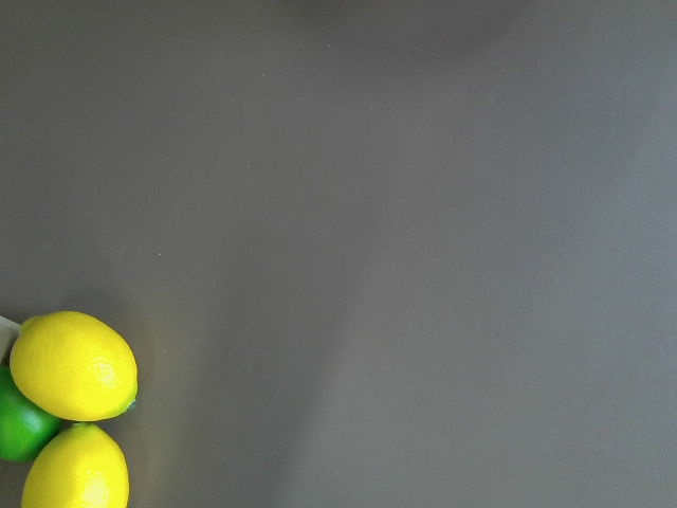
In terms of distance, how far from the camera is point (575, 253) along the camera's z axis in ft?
1.125

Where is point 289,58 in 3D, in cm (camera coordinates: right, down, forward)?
(-3.8, -14.5, 36.5)

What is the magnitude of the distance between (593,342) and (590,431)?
62 mm

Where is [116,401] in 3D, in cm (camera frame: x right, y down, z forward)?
(-15.0, 10.0, 32.8)

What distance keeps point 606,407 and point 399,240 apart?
0.604 feet

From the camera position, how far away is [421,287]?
13.89 inches

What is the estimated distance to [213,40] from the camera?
1.218 feet

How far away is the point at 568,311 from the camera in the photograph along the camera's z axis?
34.2 centimetres

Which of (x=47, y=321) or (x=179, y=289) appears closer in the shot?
(x=47, y=321)

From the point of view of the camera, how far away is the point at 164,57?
0.374 metres

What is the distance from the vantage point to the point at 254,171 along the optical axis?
0.366m

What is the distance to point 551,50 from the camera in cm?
34.8

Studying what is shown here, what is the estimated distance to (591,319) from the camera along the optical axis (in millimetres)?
341

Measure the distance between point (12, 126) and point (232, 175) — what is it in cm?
18.3

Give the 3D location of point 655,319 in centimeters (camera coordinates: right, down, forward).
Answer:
(21.8, 4.6, 33.7)

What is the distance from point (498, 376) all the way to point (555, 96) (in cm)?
20.2

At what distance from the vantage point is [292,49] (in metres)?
0.365

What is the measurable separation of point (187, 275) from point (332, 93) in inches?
6.84

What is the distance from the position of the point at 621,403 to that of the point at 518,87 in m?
0.233
